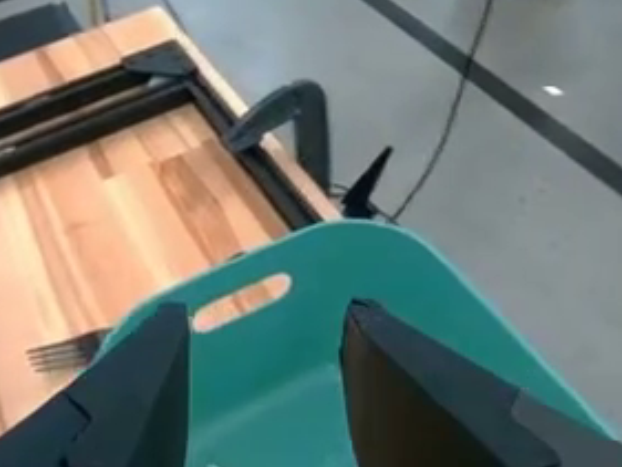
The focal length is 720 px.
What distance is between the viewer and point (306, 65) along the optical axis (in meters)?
2.120

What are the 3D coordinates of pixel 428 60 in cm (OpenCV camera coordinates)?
(32.6, -49.4, 210.2)

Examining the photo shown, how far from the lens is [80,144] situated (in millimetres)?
628

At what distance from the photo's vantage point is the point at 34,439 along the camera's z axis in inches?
2.44

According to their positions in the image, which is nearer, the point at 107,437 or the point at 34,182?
the point at 107,437

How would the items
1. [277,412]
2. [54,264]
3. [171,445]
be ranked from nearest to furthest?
[171,445] < [277,412] < [54,264]

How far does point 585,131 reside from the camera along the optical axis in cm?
187.2

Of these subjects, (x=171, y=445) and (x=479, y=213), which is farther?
(x=479, y=213)

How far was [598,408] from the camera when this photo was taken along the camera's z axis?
1.387 metres

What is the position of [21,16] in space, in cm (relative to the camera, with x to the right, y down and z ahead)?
(-102.2, -76.6, 238.7)

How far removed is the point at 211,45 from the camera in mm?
2225

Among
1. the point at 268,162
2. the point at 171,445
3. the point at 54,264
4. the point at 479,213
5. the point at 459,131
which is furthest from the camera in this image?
the point at 459,131

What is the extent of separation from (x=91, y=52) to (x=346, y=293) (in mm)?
448

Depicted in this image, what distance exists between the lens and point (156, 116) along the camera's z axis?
653mm

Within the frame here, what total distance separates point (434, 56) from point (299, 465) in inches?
72.15

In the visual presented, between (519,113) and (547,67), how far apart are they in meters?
0.217

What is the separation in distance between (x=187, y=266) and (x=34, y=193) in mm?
167

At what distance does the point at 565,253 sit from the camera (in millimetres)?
1622

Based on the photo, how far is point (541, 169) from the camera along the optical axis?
1.791m

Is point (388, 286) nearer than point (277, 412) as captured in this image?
Yes

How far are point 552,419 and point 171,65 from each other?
0.643 meters

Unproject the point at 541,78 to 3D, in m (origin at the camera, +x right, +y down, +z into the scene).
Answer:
(0.607, -0.418, 2.020)

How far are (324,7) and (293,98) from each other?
1822mm
